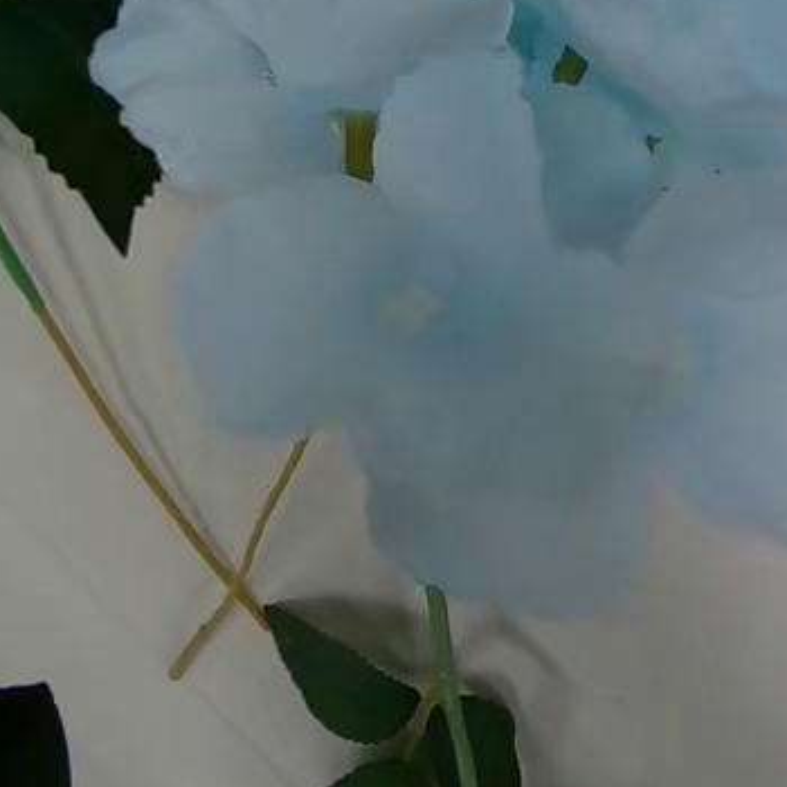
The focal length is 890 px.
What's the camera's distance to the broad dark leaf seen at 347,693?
around 26.3 centimetres
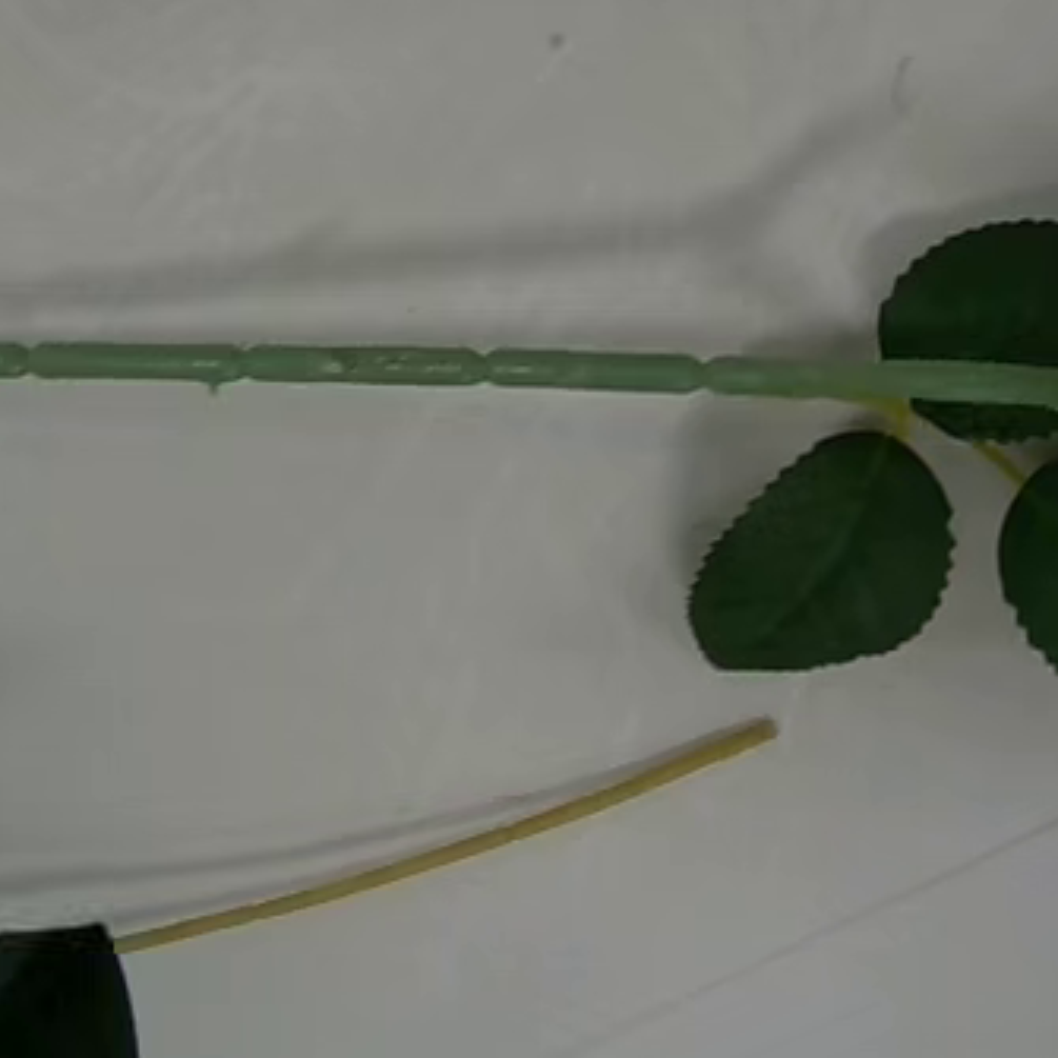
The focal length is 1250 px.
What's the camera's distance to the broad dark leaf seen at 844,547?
around 17.6 centimetres
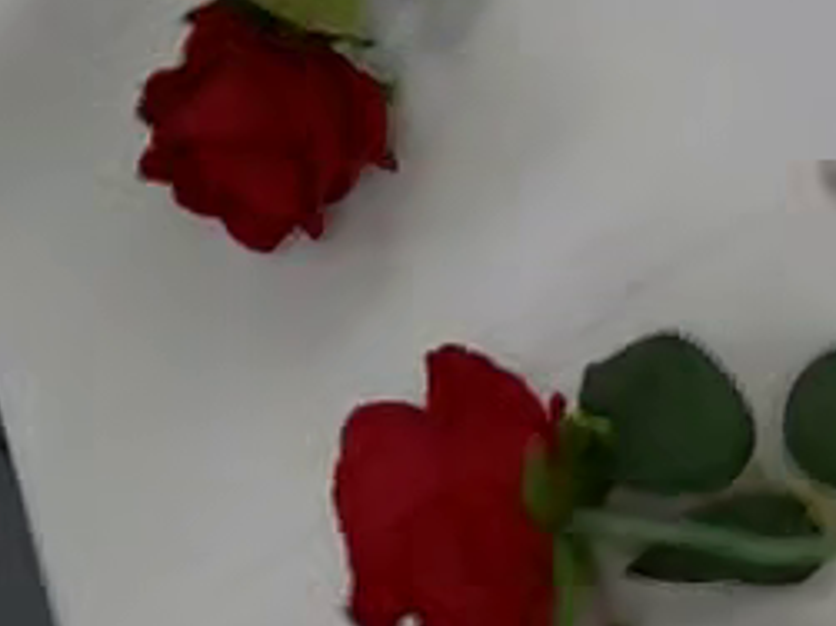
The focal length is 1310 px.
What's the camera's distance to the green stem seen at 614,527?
around 34.4 centimetres
